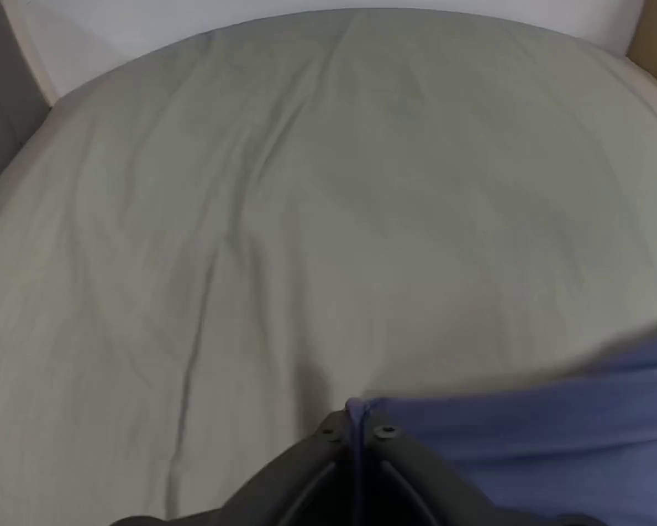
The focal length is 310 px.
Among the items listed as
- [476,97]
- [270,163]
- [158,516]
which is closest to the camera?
[158,516]

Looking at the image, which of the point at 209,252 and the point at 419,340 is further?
the point at 209,252

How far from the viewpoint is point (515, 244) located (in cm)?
15.1

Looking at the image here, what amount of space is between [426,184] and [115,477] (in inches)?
9.19

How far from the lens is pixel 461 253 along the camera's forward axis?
0.15 meters

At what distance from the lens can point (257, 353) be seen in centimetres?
13.4

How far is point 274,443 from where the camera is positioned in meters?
0.11

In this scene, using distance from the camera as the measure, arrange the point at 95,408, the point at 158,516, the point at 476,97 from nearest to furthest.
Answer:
the point at 158,516 → the point at 95,408 → the point at 476,97

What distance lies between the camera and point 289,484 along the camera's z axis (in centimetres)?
6.3

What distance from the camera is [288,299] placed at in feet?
0.48

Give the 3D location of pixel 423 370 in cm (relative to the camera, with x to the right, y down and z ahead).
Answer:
(4.0, 4.5, 12.2)

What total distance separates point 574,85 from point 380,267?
0.39 meters

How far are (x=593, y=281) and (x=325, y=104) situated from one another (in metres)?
0.24

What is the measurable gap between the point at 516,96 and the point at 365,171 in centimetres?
20.2

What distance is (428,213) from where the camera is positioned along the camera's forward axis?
0.554 feet

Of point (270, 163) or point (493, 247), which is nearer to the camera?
point (493, 247)

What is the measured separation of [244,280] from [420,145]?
5.84 inches

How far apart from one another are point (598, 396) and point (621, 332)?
43 millimetres

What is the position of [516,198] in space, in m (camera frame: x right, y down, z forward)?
(0.116, -0.042, 0.170)

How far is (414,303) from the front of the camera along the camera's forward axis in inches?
5.49

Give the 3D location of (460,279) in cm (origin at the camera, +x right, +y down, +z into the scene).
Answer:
(6.4, 0.7, 14.4)

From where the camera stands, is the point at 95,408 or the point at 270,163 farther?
the point at 270,163

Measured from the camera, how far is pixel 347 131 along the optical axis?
0.22 meters
